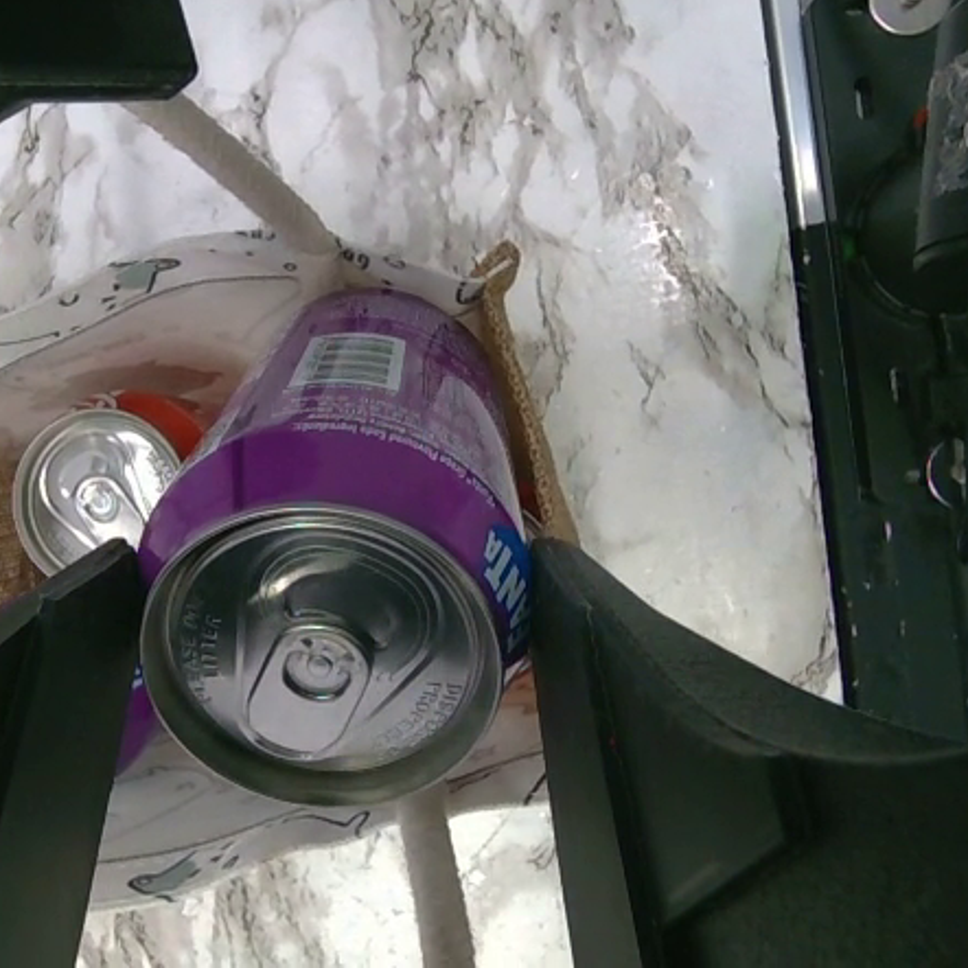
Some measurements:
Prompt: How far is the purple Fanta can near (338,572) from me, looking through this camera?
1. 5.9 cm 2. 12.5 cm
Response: 2

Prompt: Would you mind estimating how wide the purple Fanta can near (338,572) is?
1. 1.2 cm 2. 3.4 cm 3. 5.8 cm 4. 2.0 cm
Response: 3

